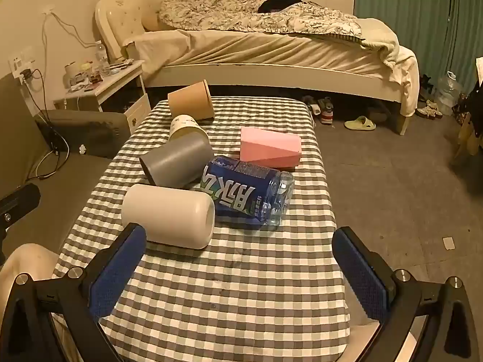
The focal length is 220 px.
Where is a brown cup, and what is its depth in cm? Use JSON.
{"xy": [191, 101], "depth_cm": 44.0}
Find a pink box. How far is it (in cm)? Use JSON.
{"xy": [271, 146], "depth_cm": 33.5}
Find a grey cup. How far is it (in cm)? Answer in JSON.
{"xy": [179, 165], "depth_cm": 30.8}
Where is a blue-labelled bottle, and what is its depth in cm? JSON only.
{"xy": [248, 197], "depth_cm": 26.0}
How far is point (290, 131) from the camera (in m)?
0.449
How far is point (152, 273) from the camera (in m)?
0.236
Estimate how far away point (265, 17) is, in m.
1.175
